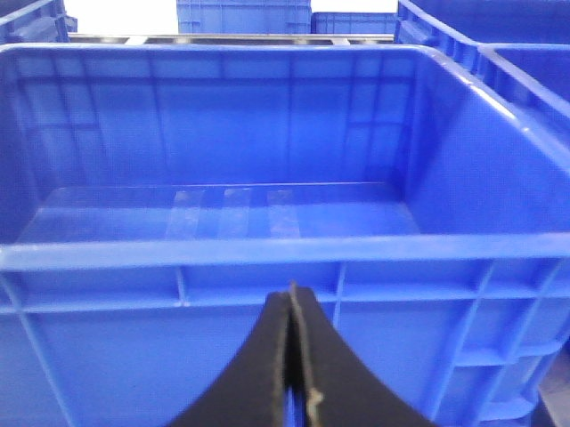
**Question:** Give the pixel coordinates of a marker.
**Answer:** No marker in view, so I can't say.

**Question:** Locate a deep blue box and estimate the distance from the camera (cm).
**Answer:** column 222, row 253, 17.8 cm

